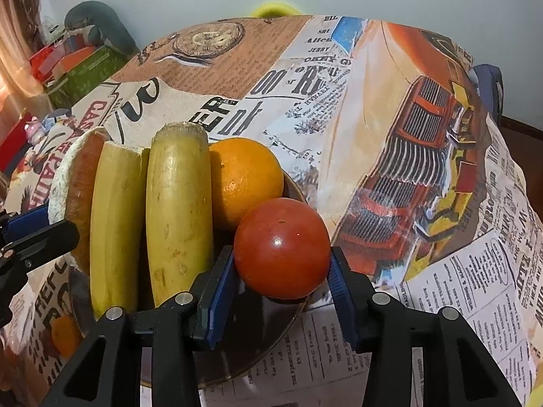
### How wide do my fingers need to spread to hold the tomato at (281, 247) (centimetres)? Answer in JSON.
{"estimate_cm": 4.3}

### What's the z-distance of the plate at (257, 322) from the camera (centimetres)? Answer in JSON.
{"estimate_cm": 11.5}

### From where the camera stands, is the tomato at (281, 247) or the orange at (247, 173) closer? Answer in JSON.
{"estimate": "tomato"}

